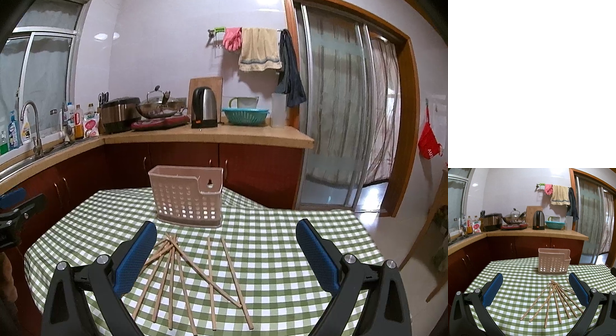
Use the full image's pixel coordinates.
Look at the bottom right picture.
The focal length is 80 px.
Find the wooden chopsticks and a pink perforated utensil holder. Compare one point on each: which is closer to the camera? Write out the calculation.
Wooden chopsticks: pixel (555, 300), depth ≈ 28.6 cm
Pink perforated utensil holder: pixel (553, 262), depth ≈ 42.1 cm
Depths: 28.6 < 42.1
Closer to the camera: wooden chopsticks
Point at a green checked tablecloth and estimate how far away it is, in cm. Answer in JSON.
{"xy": [513, 281], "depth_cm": 39.4}
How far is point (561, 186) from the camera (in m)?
0.90
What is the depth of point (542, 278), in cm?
43.1
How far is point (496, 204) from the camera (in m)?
1.16
